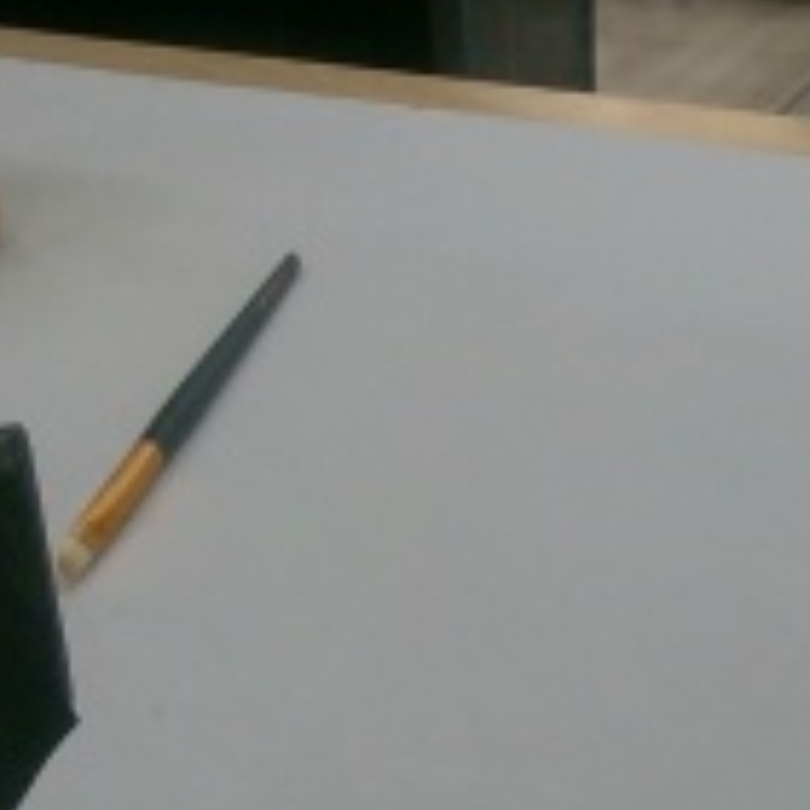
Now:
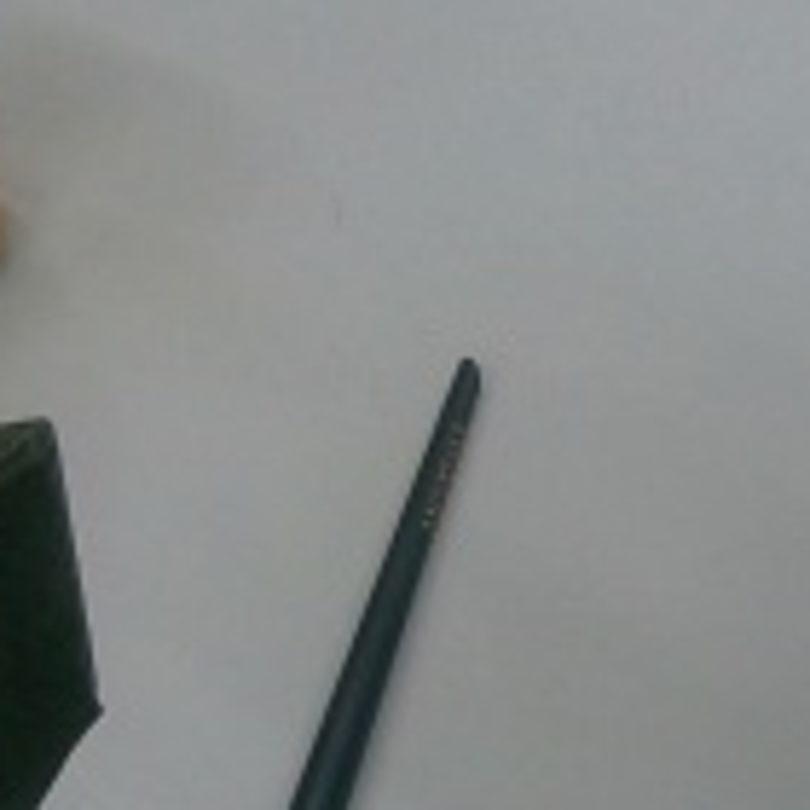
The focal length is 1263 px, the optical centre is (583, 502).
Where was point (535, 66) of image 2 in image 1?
[347, 160]
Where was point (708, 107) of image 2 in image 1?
[456, 166]
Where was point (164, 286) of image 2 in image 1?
[101, 251]
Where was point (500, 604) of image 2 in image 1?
[308, 343]
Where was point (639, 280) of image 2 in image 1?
[406, 229]
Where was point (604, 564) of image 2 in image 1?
[375, 326]
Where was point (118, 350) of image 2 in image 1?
[69, 274]
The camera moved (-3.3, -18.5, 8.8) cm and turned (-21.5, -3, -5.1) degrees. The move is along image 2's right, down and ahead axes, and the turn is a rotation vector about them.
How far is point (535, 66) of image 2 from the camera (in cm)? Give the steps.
Match in image 1: (347, 160)
Lens distortion: small
Without the rotation = (347, 160) rotated by (21.5, 3, 5.1) degrees = (436, -454)
Disparity in y = -454 - 66 = -520 px
Pixels from centre = -454 - 502 = -956 px
Depth = (focal length * move down - pixels from centre * move ahead) / disparity = (1263 * (-18.5) - (-956) * 8.8) / (-520) = (-23365.5 - (-8412.8)) / (-520) = -14952.7 / (-520) = 28.8 cm
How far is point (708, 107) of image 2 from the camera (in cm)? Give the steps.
Match in image 1: (456, 166)
Lens distortion: small
Without the rotation = (456, 166) rotated by (21.5, 3, 5.1) degrees = (565, -436)
Disparity in y = -436 - 107 = -543 px
Pixels from centre = -436 - 502 = -938 px
Depth = (focal length * move down - pixels from centre * move ahead) / disparity = (1263 * (-18.5) - (-938) * 8.8) / (-543) = (-23365.5 - (-8254.4)) / (-543) = -15111.1 / (-543) = 27.8 cm
